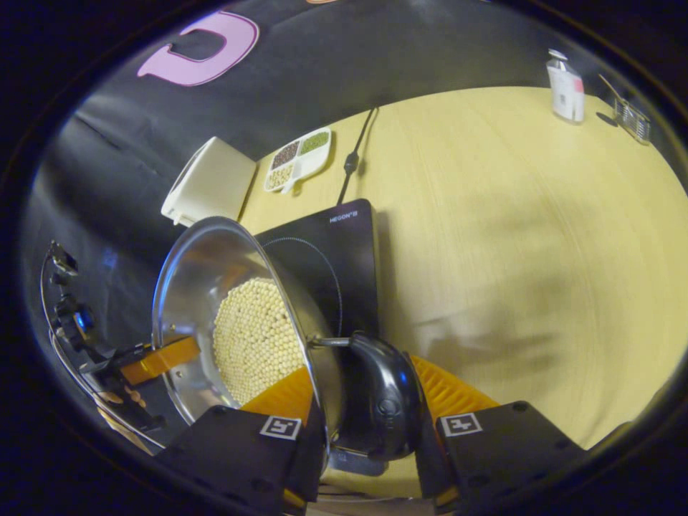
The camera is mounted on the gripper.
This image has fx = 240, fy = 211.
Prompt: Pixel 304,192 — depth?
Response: Approx. 32.8 centimeters.

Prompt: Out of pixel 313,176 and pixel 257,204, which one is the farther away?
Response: Pixel 257,204.

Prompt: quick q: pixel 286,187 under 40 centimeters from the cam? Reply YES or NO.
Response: YES.

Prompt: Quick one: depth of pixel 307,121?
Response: Approx. 42.0 centimeters.

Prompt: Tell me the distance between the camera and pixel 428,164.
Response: Approx. 22.2 centimeters.

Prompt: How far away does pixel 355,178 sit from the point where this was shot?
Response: Approx. 27.8 centimeters.

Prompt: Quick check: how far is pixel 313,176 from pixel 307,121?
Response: Approx. 22.3 centimeters.

